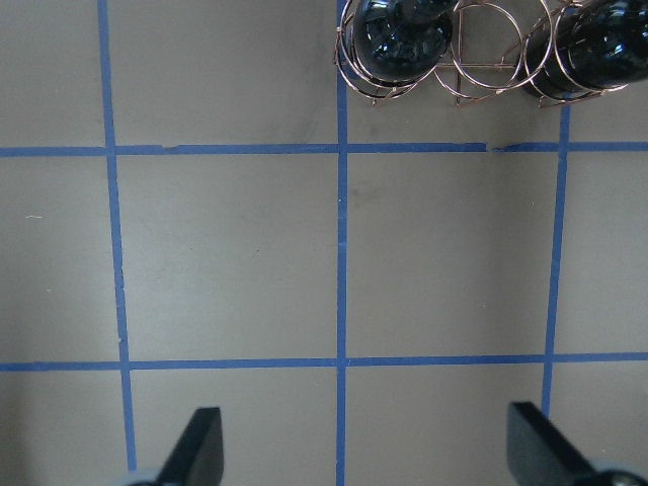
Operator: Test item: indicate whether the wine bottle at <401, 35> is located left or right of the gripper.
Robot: Right, as far as I can tell.
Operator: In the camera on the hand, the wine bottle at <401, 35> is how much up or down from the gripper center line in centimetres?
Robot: About 18.0 centimetres up.
